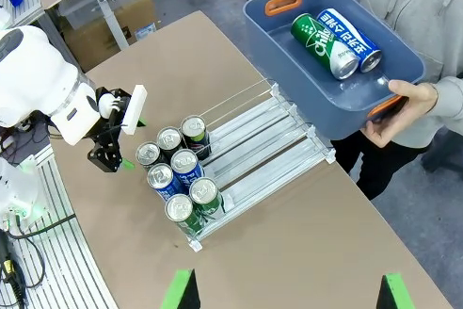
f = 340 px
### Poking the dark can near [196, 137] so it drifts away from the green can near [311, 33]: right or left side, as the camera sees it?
right

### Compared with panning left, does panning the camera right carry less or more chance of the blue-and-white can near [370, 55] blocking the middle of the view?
more

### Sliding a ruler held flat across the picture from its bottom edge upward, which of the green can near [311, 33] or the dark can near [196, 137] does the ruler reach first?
the dark can

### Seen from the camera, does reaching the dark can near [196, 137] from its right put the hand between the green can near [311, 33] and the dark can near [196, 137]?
yes

